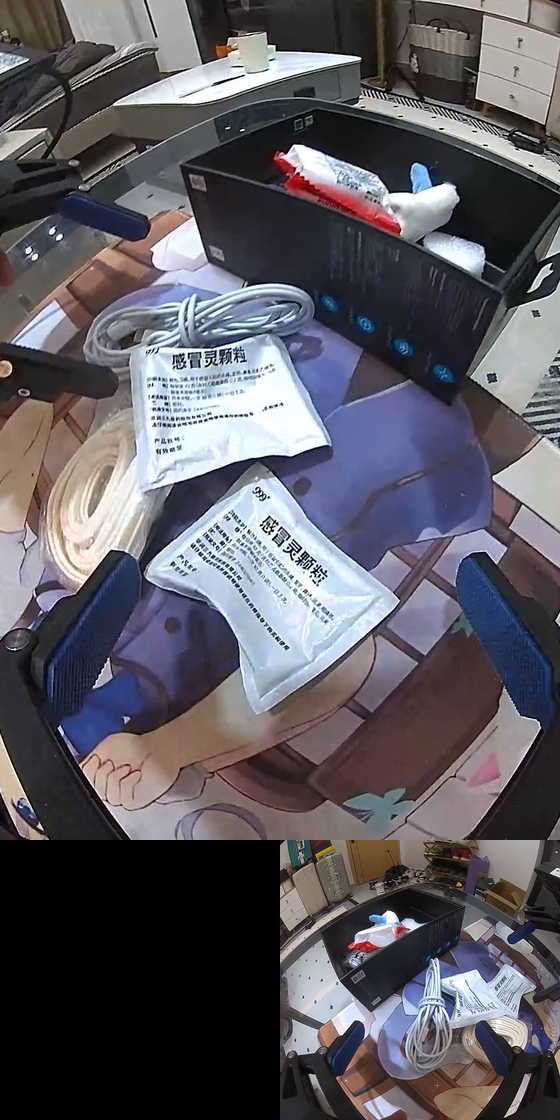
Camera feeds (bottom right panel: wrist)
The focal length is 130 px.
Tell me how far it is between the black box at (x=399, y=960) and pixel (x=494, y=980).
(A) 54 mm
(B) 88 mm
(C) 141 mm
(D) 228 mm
C
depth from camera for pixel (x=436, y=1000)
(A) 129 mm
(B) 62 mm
A
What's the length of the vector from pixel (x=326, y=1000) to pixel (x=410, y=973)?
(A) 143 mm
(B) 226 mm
A
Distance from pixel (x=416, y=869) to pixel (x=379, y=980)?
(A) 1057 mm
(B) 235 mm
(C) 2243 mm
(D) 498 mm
C
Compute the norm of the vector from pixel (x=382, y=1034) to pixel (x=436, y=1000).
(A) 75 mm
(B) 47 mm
A
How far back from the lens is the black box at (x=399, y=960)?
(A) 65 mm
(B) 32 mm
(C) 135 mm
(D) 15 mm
C
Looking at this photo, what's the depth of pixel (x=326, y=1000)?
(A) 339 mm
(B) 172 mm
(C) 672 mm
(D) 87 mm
B
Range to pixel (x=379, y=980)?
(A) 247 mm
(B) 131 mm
B
